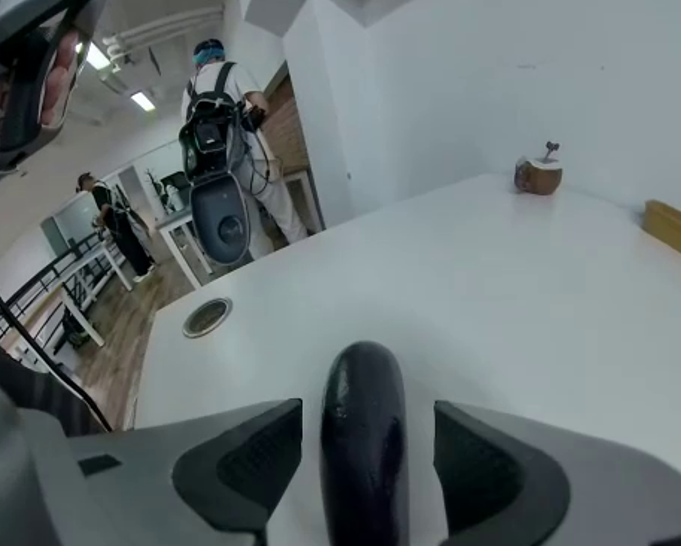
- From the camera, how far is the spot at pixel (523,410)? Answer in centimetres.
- 10.0 centimetres
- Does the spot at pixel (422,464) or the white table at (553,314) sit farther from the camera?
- the white table at (553,314)
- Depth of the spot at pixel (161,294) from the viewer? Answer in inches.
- 99.3 inches
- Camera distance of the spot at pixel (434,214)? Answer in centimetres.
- 36.7 centimetres
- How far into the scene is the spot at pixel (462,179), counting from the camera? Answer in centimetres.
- 66.5 centimetres
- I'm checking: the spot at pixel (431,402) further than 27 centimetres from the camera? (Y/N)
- N
